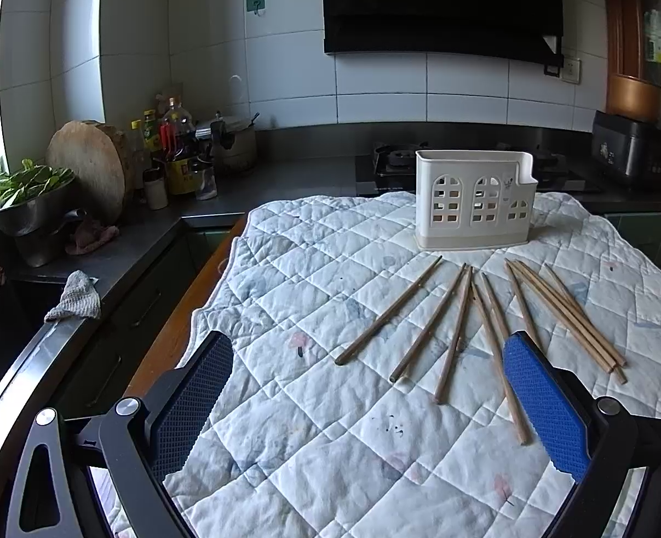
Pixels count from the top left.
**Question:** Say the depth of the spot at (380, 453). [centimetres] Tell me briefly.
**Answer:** The spot at (380, 453) is at a depth of 23.8 centimetres.

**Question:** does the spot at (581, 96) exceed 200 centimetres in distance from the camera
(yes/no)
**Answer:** no

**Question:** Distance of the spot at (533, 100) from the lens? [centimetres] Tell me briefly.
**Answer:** The estimated depth of the spot at (533, 100) from the camera is 102.9 centimetres.

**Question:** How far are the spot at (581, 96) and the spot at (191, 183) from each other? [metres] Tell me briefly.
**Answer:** Going straight from the spot at (581, 96) to the spot at (191, 183) covers 1.514 metres.

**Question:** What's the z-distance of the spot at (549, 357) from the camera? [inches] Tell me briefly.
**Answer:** Looking through the camera, the spot at (549, 357) is about 11.4 inches away.

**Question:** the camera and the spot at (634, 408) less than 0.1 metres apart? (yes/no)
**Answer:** no

